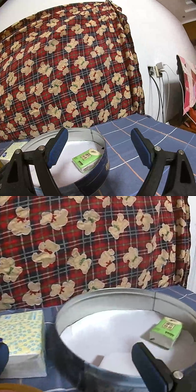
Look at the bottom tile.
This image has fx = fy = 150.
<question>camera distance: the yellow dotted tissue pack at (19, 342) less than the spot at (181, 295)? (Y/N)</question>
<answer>Y</answer>
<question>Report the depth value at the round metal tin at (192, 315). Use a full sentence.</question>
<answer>The round metal tin at (192, 315) sits 9.9 inches from the camera.</answer>
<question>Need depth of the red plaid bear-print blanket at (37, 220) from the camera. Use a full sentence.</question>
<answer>The red plaid bear-print blanket at (37, 220) has a depth from the camera of 12.6 inches.</answer>
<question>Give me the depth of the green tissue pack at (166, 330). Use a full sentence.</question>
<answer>The distance from the camera to the green tissue pack at (166, 330) comes out to 9.6 inches.</answer>
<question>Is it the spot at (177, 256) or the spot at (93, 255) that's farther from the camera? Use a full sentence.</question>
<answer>In terms of distance to the camera, between the spot at (177, 256) and the spot at (93, 255) the larger belongs to the spot at (177, 256).</answer>
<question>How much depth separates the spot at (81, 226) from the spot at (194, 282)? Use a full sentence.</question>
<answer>The additional distance from the camera to the spot at (194, 282), beyond the spot at (81, 226), is 12.7 inches.</answer>
